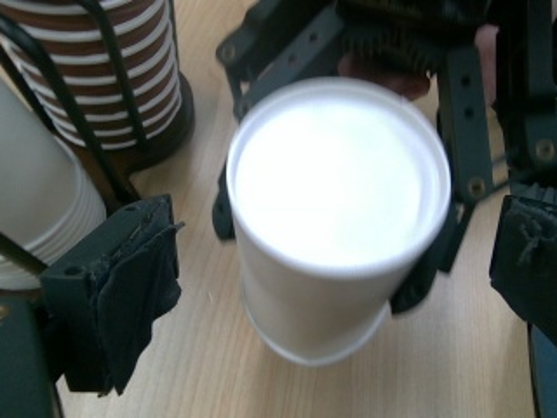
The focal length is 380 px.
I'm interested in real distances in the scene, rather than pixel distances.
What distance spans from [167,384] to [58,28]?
184 mm

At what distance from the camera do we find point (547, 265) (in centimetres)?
7.3

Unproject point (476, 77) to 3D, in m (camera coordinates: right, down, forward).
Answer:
(0.064, -0.042, 0.118)

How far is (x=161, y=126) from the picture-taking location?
25.8 centimetres

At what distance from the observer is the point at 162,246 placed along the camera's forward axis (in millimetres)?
86

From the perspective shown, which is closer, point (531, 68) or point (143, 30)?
point (531, 68)

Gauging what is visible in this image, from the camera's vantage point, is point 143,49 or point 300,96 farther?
point 143,49

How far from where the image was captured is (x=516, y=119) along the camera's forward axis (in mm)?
117

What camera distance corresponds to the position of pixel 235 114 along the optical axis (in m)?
0.141

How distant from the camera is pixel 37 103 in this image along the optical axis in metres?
0.235

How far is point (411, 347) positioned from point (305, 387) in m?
0.071

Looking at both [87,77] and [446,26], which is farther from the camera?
[87,77]

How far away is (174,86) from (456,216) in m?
0.203

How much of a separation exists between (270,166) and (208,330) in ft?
0.487

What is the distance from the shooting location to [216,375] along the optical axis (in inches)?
8.36

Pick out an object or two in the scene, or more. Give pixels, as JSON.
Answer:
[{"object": "cup", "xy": [336, 201]}]

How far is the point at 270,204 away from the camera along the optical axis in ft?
0.330

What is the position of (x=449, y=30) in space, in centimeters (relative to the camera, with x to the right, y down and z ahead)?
(5.6, -5.8, 12.0)
